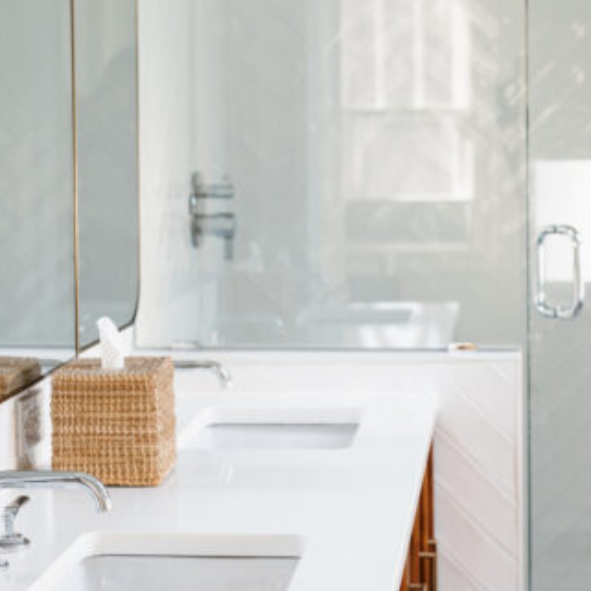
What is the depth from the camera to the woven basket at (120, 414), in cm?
216.6
